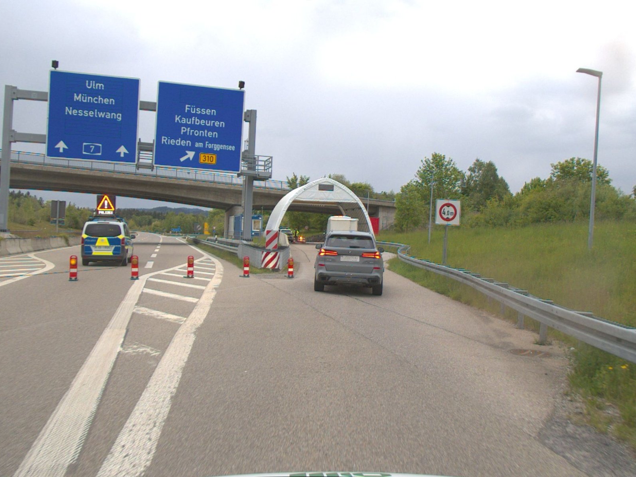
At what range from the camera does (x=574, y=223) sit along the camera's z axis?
122 feet

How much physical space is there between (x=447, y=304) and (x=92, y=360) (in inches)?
428

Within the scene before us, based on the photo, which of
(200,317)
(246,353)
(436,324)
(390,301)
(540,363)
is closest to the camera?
(246,353)

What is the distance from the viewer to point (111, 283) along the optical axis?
1866 cm

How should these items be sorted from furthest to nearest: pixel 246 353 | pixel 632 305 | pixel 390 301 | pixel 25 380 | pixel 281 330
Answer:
pixel 390 301 > pixel 632 305 > pixel 281 330 > pixel 246 353 > pixel 25 380

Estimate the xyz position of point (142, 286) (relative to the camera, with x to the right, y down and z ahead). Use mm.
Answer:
(-4961, 1291, 18030)

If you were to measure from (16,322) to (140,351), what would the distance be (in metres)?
3.51

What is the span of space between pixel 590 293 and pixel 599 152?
8082 millimetres

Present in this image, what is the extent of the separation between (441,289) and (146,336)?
1259 centimetres

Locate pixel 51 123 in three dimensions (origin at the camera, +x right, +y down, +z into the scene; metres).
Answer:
(-15.87, -6.55, 37.89)

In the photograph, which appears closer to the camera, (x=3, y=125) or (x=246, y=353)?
(x=246, y=353)

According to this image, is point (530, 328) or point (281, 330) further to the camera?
point (530, 328)

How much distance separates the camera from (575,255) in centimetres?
2131

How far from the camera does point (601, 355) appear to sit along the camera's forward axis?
737 centimetres

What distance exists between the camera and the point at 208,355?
26.5 feet

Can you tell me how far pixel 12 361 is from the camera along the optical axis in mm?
7425

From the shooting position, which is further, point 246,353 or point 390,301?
point 390,301

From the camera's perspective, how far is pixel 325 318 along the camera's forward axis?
12072 mm

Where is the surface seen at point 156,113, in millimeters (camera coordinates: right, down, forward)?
(-9938, -7339, 39342)

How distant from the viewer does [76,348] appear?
8.35m

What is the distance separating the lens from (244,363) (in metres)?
7.72

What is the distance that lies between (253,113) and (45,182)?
37.7 m

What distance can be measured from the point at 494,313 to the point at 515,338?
375cm
